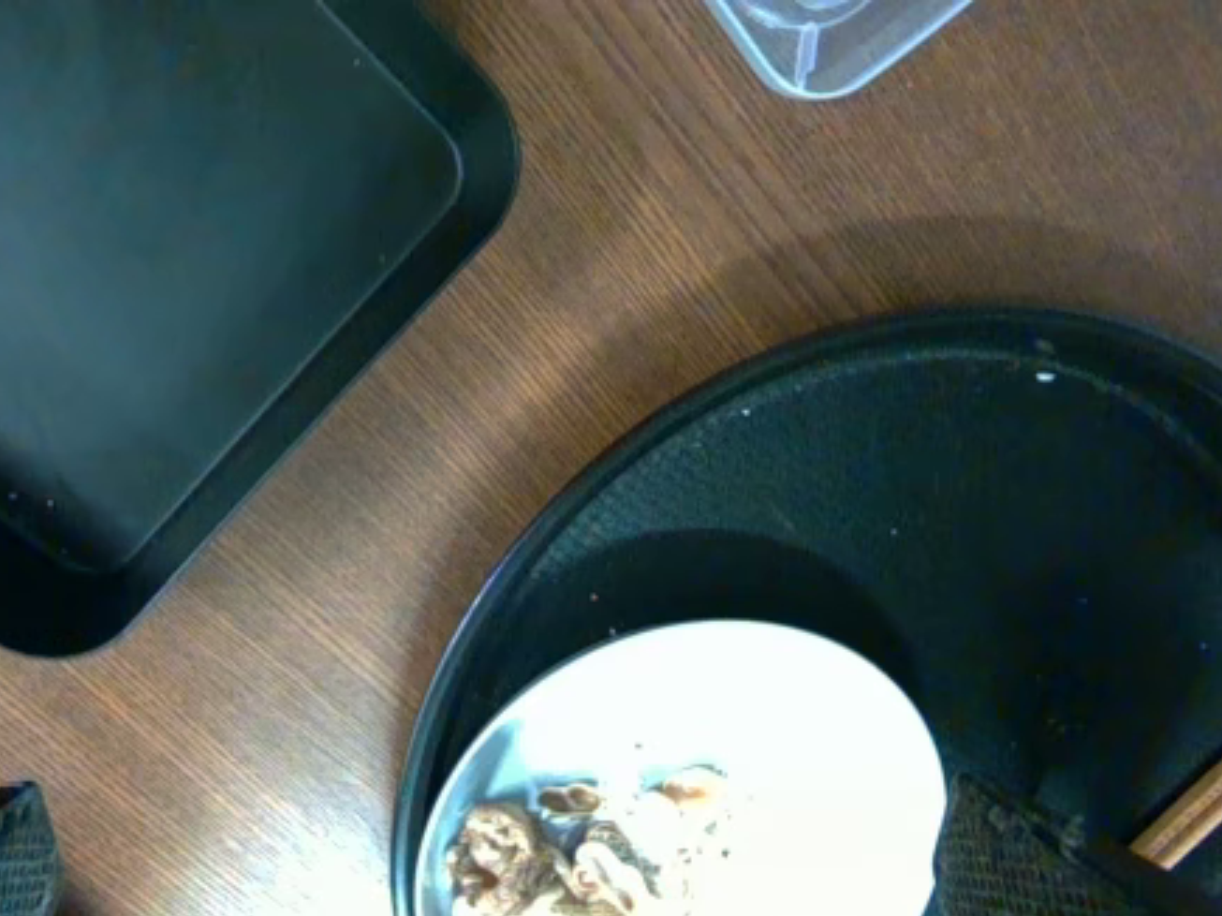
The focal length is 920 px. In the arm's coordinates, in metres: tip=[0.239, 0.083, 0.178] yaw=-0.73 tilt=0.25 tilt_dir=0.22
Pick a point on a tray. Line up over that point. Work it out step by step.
Tray: pixel (26, 240)
Spot straight below the gripper: (410, 461)
Offset right in the picture ≈ -0.102 m
Offset up in the picture ≈ 0.064 m
Picture right, in the arm's axes = (cos(yaw), sin(yaw)) = (cos(-0.73), sin(-0.73)) = (0.745, -0.667)
Picture up, in the arm's axes = (-sin(yaw), cos(yaw)) = (0.667, 0.745)
Move = offset right * picture right + offset up * picture up = -0.102 * (0.745, -0.667) + 0.064 * (0.667, 0.745) = (-0.033, 0.116) m
Goal = tip + move = (0.239, 0.083) + (-0.033, 0.116) = (0.206, 0.199) m
Length of the move = sqrt((-0.033)^2 + 0.116^2) = 0.121 m
Lined up before the move (within 0.02 m)? 0.121 >= 0.02, so no
